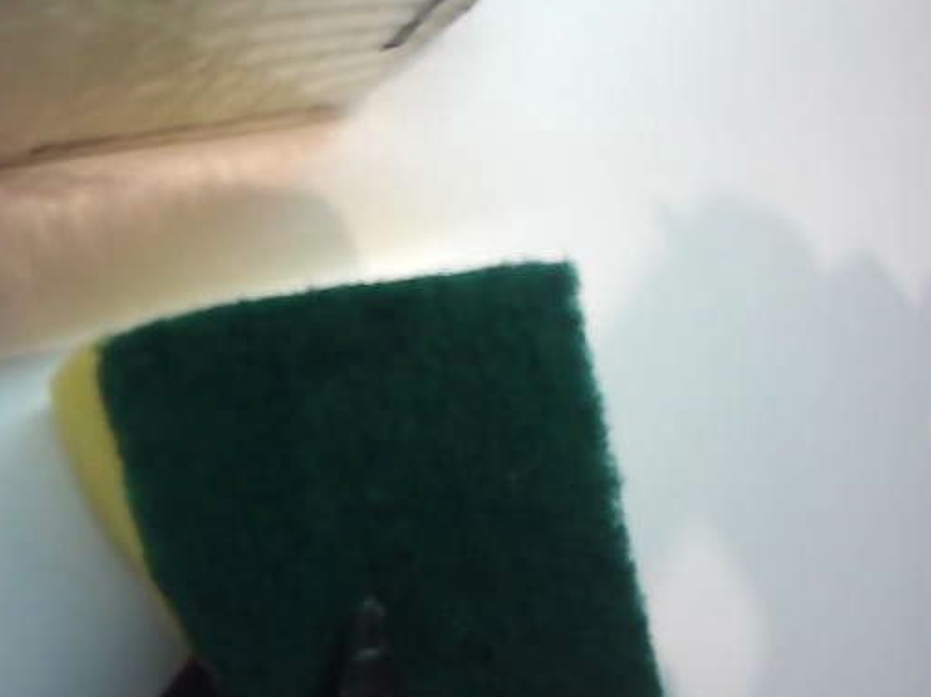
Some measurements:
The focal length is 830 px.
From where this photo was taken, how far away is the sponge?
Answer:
I'd say 9.0 cm.
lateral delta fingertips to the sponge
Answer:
0.1 cm to the right, approximately.
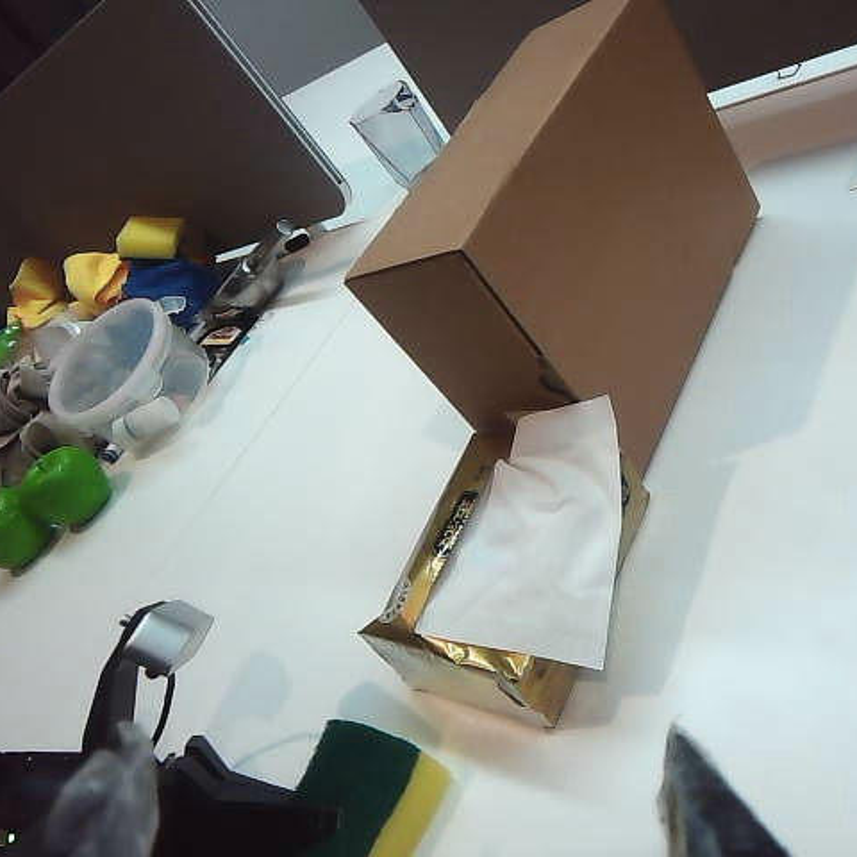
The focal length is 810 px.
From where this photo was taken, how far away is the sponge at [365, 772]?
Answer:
I'd say 38.3 cm.
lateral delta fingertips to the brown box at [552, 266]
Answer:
3.3 cm to the right, approximately.
